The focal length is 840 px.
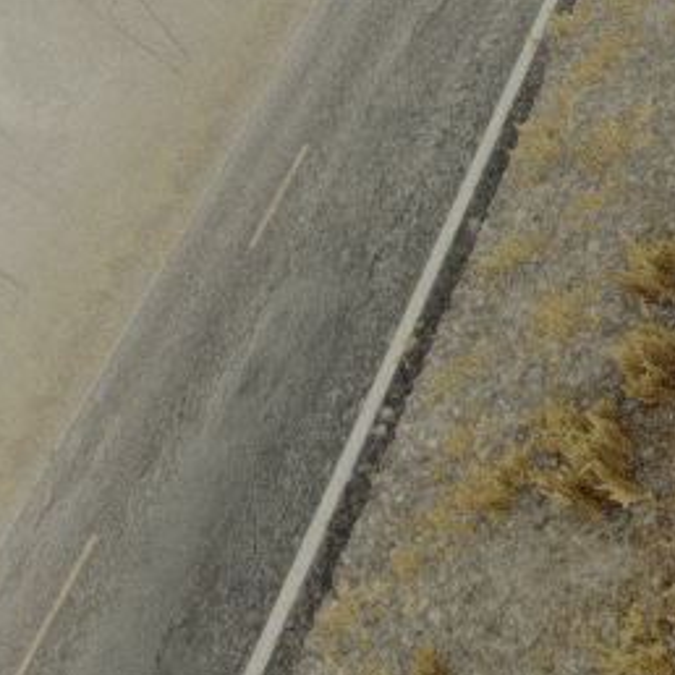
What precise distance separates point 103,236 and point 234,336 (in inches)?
439

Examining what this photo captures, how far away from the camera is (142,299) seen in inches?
504

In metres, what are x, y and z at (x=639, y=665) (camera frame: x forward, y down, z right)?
(3.59, 1.31, 1.23)

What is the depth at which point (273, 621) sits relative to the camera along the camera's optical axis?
588 centimetres

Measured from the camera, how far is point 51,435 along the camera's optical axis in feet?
43.4

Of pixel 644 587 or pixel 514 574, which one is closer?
pixel 644 587

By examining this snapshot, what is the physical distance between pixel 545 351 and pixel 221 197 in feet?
25.6

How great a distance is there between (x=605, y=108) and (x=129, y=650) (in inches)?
222

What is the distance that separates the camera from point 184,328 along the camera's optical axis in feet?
33.2

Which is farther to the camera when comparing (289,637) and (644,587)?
(289,637)

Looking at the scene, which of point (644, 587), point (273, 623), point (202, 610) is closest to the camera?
point (644, 587)

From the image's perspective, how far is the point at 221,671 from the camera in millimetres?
6035

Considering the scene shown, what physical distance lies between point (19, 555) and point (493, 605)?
7.55 metres

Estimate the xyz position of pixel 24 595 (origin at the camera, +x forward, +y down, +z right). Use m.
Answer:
(9.61, 2.73, -3.39)

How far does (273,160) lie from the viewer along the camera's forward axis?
1090cm

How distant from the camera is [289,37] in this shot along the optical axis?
1525 cm

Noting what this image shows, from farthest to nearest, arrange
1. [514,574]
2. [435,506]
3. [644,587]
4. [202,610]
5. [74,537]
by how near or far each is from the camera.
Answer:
1. [74,537]
2. [202,610]
3. [435,506]
4. [514,574]
5. [644,587]

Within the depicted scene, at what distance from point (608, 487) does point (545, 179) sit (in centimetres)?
291

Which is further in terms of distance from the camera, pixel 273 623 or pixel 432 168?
pixel 432 168

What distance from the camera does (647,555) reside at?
160 inches

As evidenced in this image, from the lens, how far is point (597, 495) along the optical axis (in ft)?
14.1

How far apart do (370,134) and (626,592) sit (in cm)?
584

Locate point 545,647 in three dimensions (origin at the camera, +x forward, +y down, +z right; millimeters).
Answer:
(4267, 1466, 1011)
